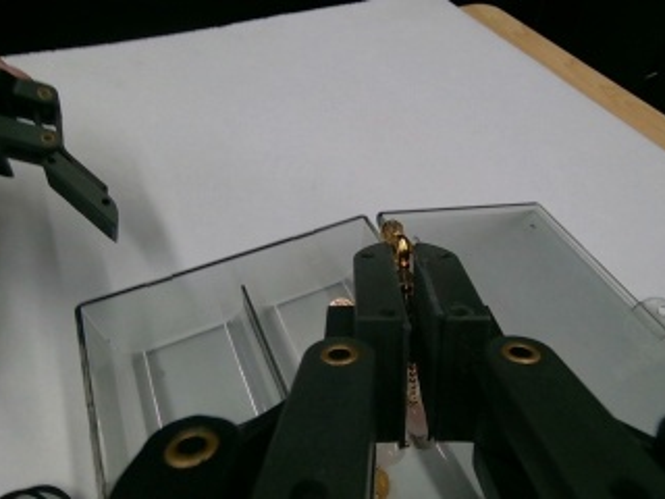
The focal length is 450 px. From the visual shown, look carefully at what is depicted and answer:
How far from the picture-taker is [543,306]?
229 millimetres

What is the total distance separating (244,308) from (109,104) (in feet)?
0.69

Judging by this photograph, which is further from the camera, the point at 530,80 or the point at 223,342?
the point at 530,80

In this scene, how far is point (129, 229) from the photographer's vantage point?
26.0cm

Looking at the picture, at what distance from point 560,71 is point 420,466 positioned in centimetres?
39.8

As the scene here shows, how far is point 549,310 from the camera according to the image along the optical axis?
0.23m

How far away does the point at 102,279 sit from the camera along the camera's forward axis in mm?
238

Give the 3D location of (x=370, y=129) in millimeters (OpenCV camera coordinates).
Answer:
(28, -86, 325)

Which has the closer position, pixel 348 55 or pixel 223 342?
pixel 223 342

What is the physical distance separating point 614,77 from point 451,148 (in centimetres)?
136.5

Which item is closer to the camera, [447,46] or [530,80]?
[530,80]

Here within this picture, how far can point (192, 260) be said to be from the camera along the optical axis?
0.811ft

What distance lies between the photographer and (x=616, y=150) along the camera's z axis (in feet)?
1.03

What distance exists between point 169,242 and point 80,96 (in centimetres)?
16.6

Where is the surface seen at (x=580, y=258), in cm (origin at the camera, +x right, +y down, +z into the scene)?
(14.3, 0.5, 25.1)

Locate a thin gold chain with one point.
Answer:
(402,250)

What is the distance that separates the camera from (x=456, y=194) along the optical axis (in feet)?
0.93

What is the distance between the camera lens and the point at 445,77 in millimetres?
373
